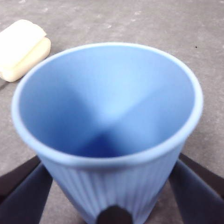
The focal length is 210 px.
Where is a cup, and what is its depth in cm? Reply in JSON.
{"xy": [107, 107], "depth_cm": 13.1}
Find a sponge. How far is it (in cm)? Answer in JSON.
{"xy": [16, 49], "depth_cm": 25.1}
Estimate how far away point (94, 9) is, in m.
0.40
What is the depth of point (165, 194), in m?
0.16
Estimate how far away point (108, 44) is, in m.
0.11
